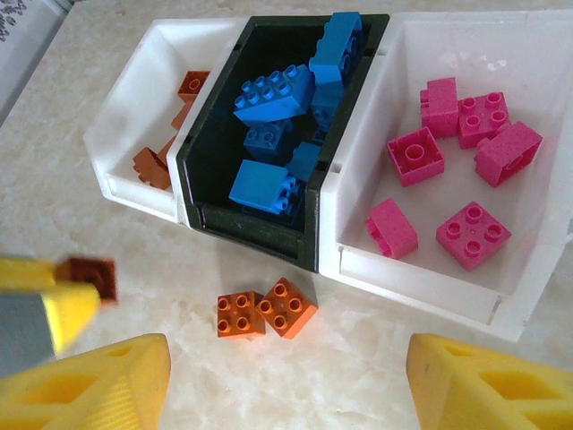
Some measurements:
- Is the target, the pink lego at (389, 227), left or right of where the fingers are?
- right
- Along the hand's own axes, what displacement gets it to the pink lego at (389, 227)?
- right: 6.7 centimetres, down: 3.4 centimetres and forward: 13.7 centimetres
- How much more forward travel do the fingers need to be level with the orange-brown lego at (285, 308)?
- 13.1 centimetres
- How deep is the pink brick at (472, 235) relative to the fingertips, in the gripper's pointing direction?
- 12.7 centimetres
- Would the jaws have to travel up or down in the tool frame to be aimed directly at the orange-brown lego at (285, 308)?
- down
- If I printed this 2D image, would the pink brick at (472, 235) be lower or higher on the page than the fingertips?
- higher
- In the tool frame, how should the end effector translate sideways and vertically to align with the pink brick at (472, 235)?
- right: 11.8 centimetres and down: 3.4 centimetres
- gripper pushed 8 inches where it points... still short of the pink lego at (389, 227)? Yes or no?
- no
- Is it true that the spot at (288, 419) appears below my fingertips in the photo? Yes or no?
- yes
